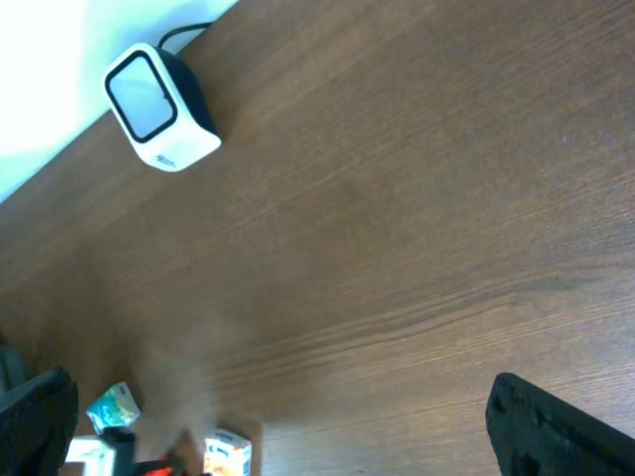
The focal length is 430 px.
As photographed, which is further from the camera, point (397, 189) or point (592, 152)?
point (397, 189)

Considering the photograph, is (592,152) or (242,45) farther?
(242,45)

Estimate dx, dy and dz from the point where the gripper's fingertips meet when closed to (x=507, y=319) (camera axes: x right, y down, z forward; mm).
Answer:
(173, 37, 295)

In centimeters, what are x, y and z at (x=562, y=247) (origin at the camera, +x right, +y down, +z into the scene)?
(20.2, 0.8, 37.1)

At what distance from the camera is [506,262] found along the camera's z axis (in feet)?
1.275

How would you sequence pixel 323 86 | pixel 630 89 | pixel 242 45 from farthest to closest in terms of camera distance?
1. pixel 242 45
2. pixel 323 86
3. pixel 630 89

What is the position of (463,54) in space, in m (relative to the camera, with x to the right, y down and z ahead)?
(0.131, -0.166, 0.398)

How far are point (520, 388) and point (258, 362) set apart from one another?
0.439m

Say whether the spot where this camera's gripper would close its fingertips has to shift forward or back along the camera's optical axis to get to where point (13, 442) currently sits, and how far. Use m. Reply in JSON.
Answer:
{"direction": "back", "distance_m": 0.025}

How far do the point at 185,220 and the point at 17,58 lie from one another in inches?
10.13

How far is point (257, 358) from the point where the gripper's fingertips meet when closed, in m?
0.422

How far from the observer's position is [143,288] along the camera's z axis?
1.871 ft

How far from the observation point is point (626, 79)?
13.81 inches

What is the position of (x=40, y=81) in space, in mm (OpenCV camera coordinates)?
(-336, -190, 489)

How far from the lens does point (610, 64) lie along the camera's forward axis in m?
0.354

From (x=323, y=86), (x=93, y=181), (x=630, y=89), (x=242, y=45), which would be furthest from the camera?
(x=93, y=181)

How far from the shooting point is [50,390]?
8.1 cm

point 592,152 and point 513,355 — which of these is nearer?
point 592,152

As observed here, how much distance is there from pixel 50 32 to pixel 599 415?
2.065ft

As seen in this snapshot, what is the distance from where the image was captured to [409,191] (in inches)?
16.58

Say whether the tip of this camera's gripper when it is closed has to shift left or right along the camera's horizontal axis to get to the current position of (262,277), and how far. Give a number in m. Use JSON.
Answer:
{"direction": "left", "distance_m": 0.055}

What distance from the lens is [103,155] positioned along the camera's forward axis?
1.958 ft

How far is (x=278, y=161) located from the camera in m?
0.479

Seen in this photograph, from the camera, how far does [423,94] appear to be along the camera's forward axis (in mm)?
413

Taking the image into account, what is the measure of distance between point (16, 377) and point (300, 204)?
0.591 m

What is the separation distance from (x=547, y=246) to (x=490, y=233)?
4.5 cm

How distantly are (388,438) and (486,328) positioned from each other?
5.88 inches
